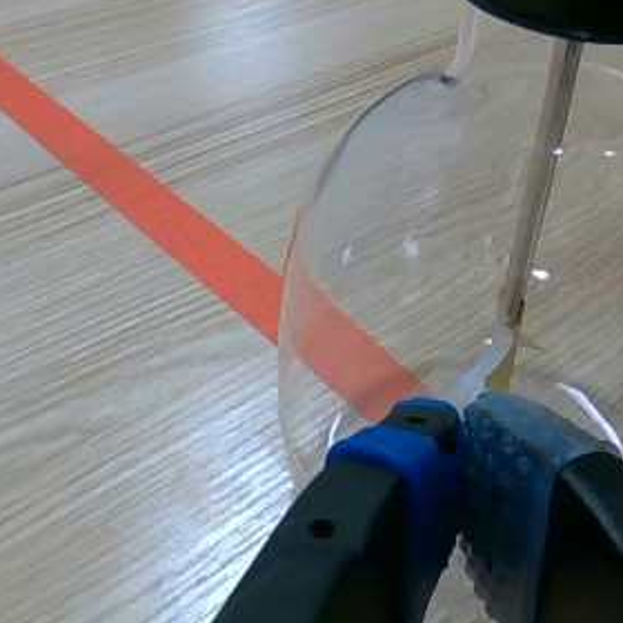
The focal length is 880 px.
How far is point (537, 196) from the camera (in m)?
0.134
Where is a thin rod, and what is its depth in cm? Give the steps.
Location: (566, 50)
Edge pixels: (507, 325), (570, 40)
Apparent size = sqrt((570 - 507)^2 + (325 - 40)^2) = 292 px
Real size: about 4.3 cm
Distance from the camera = focal length * real size / apparent size = 880 * 4.3 / 292 = 13.0 cm
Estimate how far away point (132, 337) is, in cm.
24.3
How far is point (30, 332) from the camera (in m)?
0.243
